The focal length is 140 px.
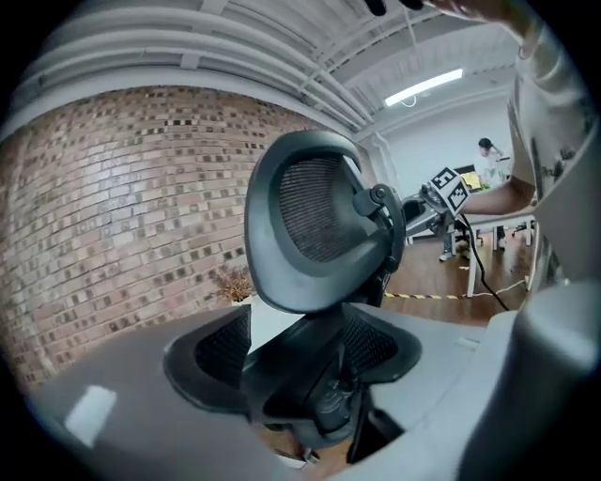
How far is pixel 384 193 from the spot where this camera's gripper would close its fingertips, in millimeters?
161

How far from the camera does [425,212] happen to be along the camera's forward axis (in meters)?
0.25

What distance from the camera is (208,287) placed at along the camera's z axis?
2.143 ft

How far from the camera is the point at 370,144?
255.7 centimetres

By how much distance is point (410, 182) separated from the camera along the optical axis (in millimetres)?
2325

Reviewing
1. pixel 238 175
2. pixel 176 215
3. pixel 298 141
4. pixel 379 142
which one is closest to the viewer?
pixel 298 141

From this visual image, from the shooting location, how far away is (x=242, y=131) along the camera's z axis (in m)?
0.88

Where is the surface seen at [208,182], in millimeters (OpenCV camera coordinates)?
(-531, -323, 708)

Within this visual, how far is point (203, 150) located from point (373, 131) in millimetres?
2765

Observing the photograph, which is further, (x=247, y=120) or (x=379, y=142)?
(x=379, y=142)

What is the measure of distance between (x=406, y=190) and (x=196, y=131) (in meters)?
3.36

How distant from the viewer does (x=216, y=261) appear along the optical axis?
70.1 cm

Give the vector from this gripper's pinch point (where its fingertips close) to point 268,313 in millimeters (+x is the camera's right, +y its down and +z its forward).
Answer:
(-162, 304, 507)

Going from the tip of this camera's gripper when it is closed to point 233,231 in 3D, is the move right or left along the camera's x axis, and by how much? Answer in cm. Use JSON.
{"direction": "left", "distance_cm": 40.2}

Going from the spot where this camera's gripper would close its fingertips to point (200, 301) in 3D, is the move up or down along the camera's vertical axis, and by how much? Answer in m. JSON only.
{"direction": "down", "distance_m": 0.275}

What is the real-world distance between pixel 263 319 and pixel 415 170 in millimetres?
3398

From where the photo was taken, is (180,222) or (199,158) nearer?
(180,222)

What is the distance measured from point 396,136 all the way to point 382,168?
2.533 feet

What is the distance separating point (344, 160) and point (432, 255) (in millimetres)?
2742

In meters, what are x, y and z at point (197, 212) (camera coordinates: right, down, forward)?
(-0.553, -0.137, 0.658)

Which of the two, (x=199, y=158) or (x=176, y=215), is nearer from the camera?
(x=176, y=215)

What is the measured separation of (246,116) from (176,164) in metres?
0.72

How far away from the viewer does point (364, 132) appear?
2171 mm

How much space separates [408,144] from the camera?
210.8 centimetres

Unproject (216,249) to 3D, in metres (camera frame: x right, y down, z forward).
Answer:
(-0.461, 0.062, 0.709)

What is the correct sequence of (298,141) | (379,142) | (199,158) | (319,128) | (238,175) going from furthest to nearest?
(379,142), (319,128), (238,175), (199,158), (298,141)

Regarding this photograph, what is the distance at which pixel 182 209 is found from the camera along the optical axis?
605 millimetres
